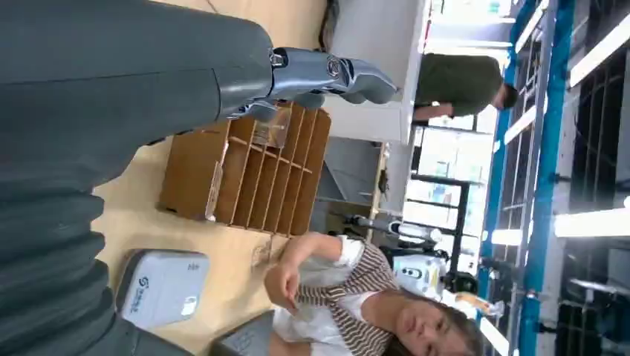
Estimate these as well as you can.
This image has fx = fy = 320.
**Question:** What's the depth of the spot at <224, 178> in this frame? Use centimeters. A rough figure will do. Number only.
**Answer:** 39

